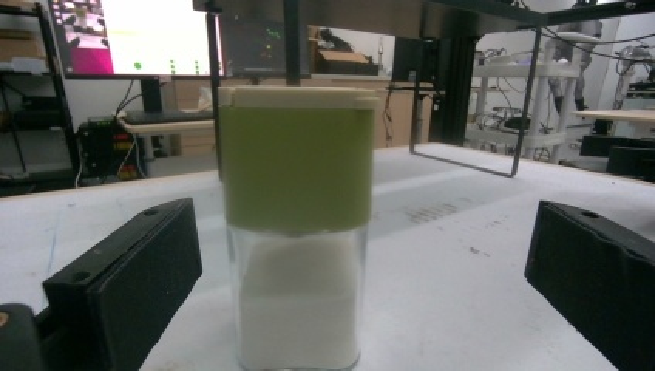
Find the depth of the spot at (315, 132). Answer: 11.7 centimetres.
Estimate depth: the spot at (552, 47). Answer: 149.0 centimetres.
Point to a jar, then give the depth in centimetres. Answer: (298, 224), 12.7 centimetres
